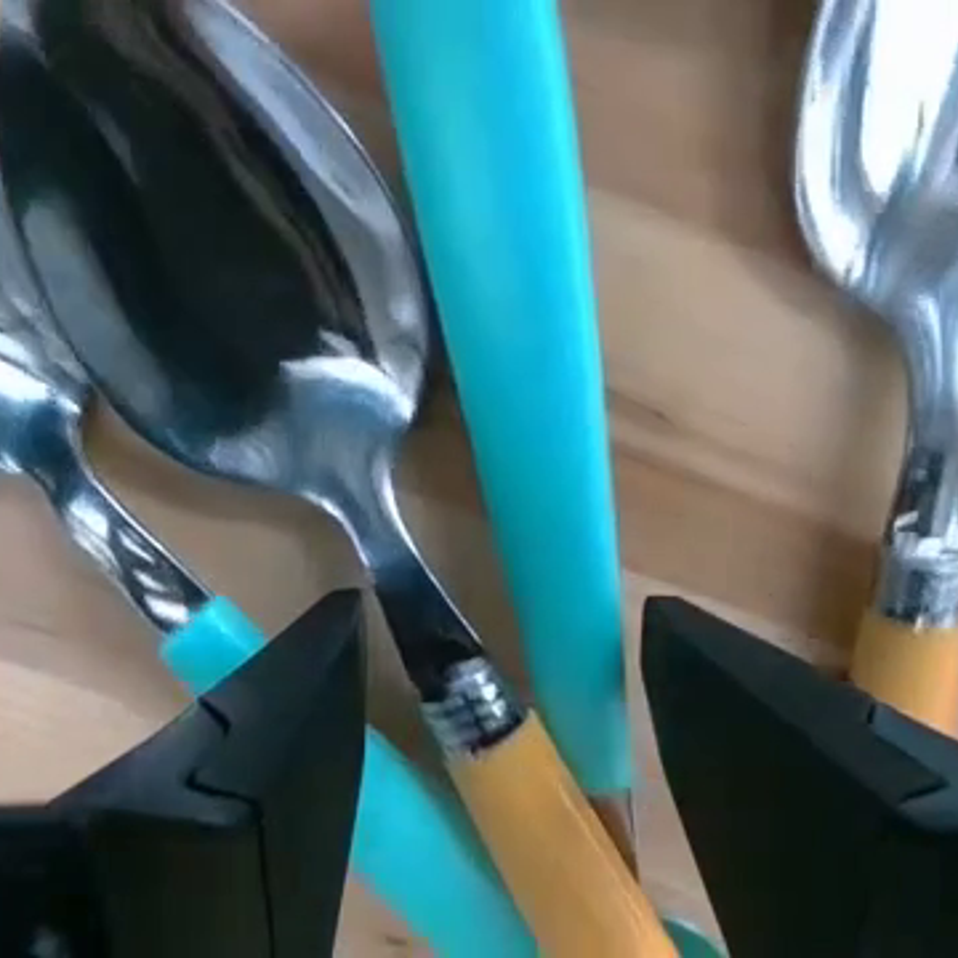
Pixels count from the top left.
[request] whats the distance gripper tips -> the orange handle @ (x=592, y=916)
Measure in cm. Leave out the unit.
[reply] 3.4
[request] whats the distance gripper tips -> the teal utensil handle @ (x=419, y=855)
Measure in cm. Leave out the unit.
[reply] 3.1
